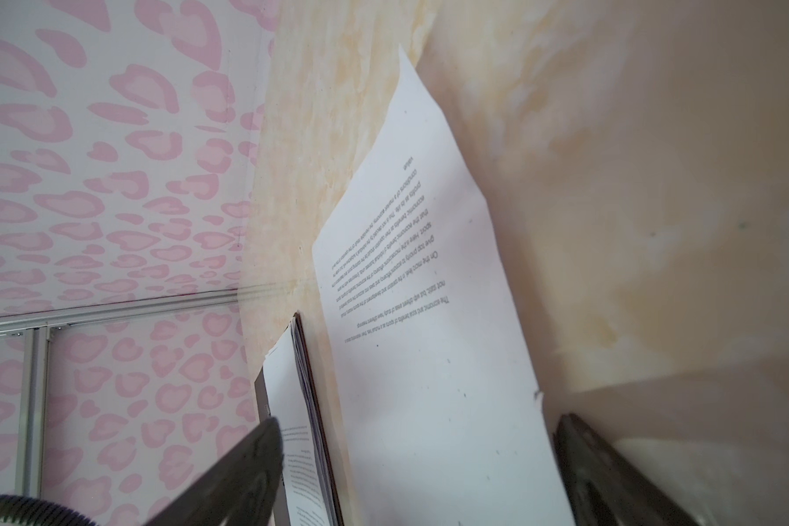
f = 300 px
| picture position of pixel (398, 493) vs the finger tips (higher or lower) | Lower. |
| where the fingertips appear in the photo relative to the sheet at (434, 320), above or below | Below. |
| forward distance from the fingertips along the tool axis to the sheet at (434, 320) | 5.7 cm. |
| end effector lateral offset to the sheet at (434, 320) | Right by 0.9 cm. |
